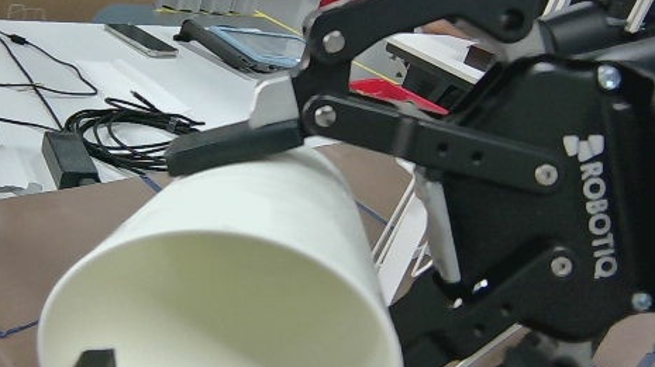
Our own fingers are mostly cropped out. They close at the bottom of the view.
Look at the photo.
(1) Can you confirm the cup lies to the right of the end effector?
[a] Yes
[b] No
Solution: b
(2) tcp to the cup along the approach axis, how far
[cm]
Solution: 0.6cm
